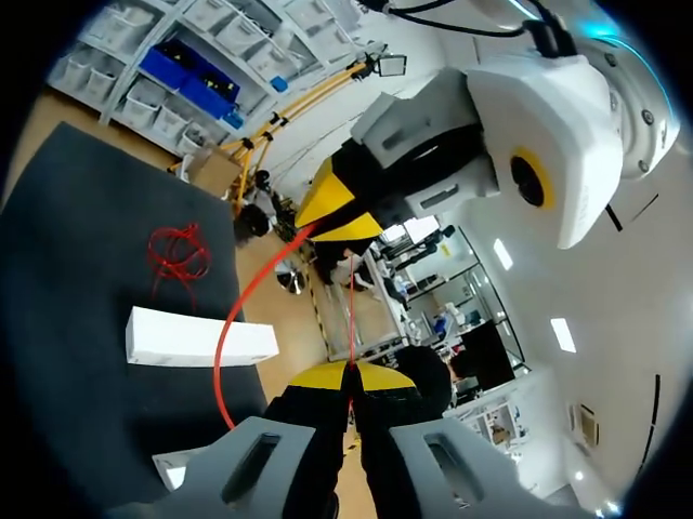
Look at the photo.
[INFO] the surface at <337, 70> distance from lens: 1.20 m
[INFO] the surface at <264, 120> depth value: 1.70 m
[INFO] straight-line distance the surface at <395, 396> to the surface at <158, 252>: 0.52 m
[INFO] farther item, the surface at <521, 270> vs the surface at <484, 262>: the surface at <484, 262>
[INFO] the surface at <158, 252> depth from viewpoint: 0.35 m
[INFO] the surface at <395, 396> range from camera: 0.07 m
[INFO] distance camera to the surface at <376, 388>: 0.07 m
